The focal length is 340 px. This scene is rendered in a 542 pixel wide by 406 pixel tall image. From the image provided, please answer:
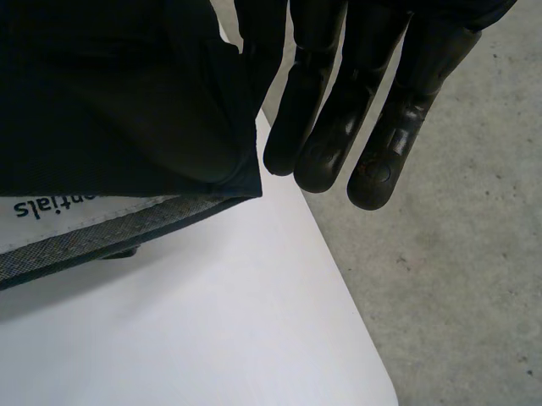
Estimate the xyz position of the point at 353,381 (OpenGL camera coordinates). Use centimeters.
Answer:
(11.5, -24.4, -44.5)

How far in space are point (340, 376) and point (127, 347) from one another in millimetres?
314

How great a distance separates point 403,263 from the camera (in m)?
0.555

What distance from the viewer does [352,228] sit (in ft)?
1.893

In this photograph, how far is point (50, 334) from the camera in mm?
156

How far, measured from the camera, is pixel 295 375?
0.323 metres

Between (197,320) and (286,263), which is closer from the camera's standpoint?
(197,320)

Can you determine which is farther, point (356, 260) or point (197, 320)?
point (356, 260)

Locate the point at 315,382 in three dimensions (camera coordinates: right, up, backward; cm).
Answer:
(5.0, -19.4, -35.2)

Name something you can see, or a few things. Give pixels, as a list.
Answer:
- white printed label (51, 205)

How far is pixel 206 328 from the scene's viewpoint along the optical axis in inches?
9.61

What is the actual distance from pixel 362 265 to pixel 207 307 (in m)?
0.389

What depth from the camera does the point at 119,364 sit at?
0.585 feet

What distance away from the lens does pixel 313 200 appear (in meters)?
0.594

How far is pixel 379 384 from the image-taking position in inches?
21.21

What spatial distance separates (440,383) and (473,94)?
0.475 m

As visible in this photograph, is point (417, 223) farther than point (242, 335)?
Yes

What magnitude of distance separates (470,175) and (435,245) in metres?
0.121
